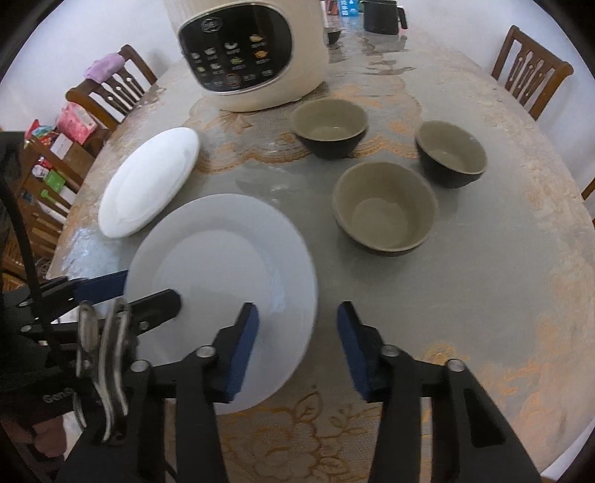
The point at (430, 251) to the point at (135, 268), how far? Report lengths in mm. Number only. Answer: 217
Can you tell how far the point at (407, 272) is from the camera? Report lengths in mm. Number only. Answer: 130
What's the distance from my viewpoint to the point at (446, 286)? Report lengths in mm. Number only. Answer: 122
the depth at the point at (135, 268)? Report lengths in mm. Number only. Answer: 146
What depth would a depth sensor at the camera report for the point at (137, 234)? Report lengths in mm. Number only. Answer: 181
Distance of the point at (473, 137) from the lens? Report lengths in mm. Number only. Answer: 124
